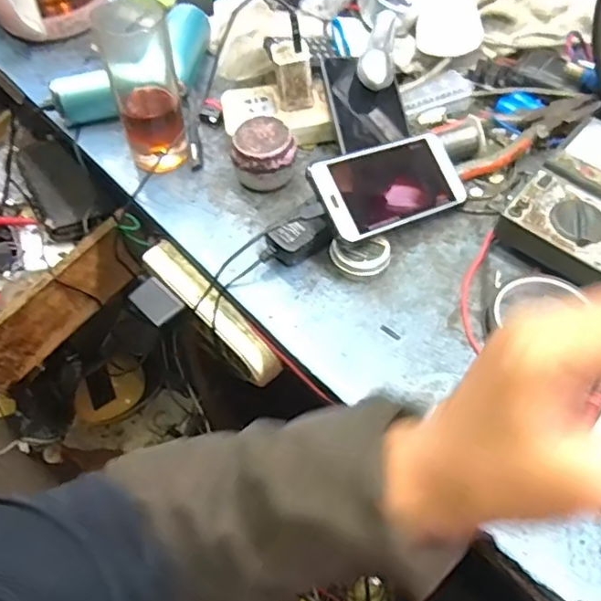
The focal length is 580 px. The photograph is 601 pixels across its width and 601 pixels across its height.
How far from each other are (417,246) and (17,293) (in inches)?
18.00

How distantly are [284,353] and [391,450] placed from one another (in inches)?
8.37

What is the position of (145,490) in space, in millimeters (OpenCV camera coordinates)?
(-91, 111, 339)

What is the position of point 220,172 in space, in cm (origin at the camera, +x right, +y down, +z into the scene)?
(-8.3, -13.3, 59.9)

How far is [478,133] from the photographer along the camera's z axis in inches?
22.89

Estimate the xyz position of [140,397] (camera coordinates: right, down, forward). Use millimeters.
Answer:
(-331, 201, 1186)

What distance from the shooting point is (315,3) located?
0.701m

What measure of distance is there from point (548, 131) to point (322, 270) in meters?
0.278

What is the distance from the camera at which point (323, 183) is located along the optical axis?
49.0cm

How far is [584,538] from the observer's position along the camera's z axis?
15.28 inches

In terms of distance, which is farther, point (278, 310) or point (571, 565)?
point (278, 310)

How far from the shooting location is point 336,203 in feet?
1.611

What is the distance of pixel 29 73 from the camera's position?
714 millimetres

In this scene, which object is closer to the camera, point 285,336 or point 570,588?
point 570,588

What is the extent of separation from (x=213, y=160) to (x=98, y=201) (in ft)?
0.560

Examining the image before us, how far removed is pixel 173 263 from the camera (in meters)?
0.566

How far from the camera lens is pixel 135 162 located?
0.600 m

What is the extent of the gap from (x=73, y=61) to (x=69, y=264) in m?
0.274

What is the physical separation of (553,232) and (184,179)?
0.350m

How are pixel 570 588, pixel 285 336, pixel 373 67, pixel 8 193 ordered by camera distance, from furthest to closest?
1. pixel 8 193
2. pixel 373 67
3. pixel 285 336
4. pixel 570 588

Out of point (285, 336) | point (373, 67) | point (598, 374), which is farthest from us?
point (373, 67)

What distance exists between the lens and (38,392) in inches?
52.00

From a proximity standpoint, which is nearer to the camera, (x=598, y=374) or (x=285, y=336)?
(x=598, y=374)
